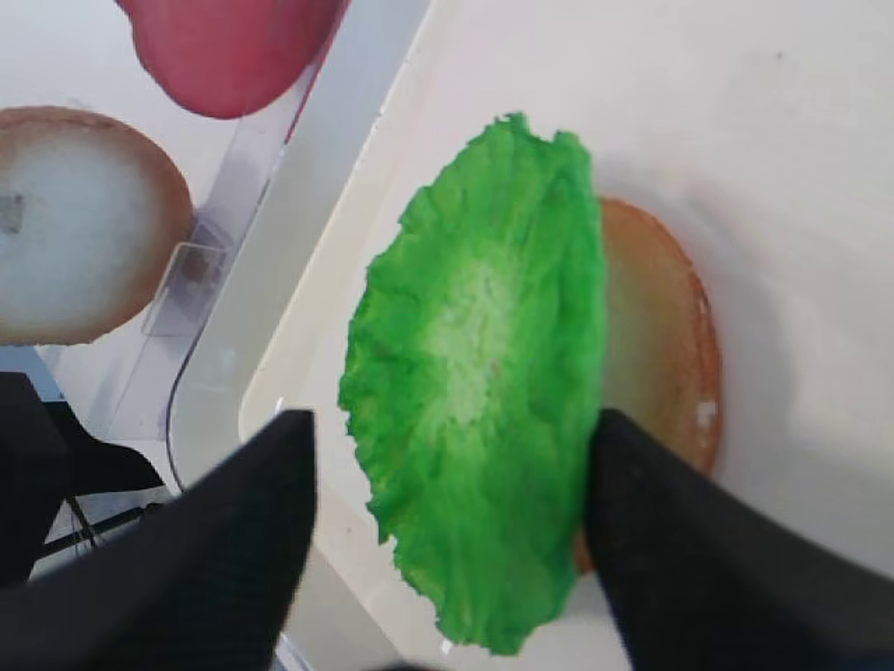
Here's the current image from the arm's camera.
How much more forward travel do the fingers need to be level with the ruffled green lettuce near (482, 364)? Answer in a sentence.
The forward distance from the fingertips along the approach axis to the ruffled green lettuce near (482, 364) is 1.4 centimeters.
